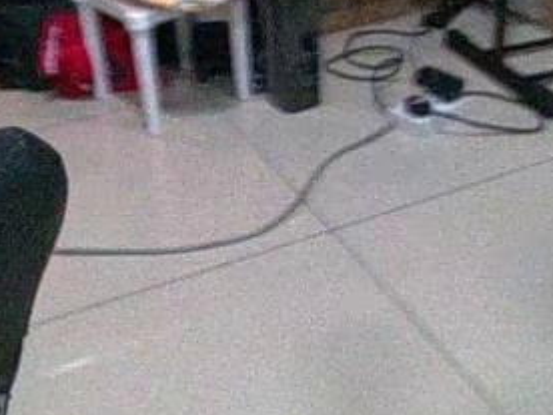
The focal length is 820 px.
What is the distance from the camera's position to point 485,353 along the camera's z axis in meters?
1.006

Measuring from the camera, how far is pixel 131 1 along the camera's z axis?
1325 millimetres

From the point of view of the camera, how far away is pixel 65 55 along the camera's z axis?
151.7 centimetres

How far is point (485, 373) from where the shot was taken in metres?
0.985

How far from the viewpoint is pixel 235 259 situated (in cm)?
116.8

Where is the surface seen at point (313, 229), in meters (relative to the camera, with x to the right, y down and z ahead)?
(0.055, 0.030, 1.213)

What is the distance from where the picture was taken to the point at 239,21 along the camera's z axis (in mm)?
1432

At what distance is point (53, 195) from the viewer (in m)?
0.098

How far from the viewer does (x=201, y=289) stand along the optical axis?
3.681 ft

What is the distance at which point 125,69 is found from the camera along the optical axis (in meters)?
1.568

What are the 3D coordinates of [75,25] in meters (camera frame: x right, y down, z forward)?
(-0.381, -0.346, 1.519)
